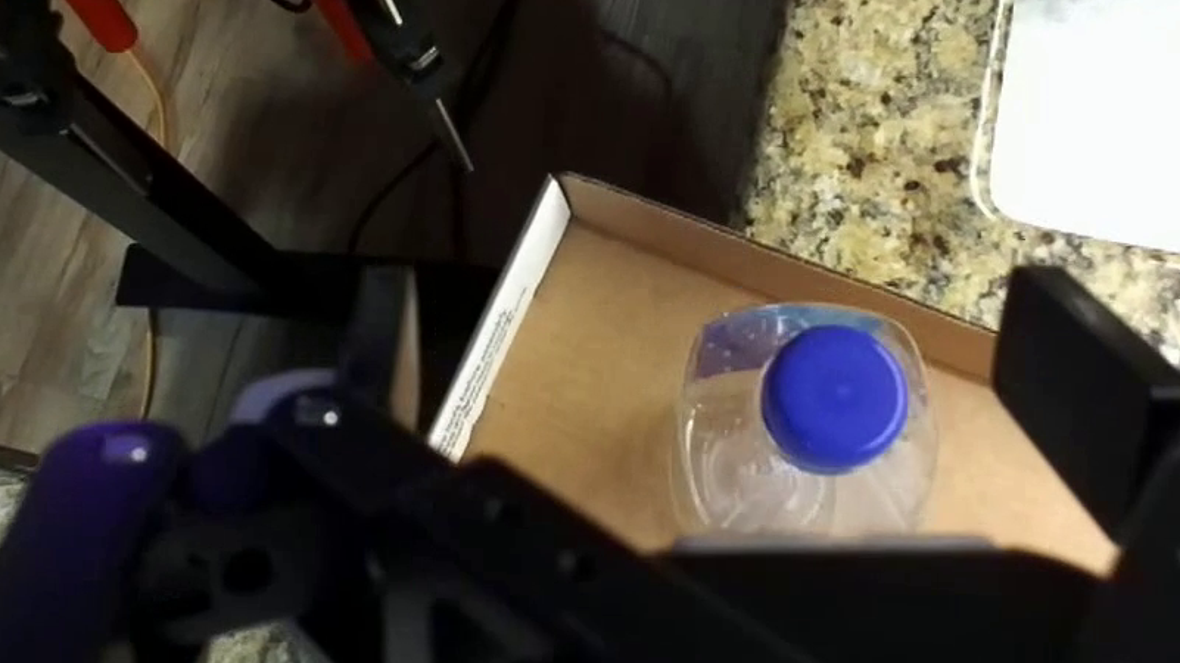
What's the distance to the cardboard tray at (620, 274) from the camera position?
43.2 centimetres

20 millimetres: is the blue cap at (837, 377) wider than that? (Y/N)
Y

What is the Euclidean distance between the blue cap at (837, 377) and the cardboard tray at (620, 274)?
19.8 centimetres

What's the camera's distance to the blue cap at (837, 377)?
23.6 centimetres

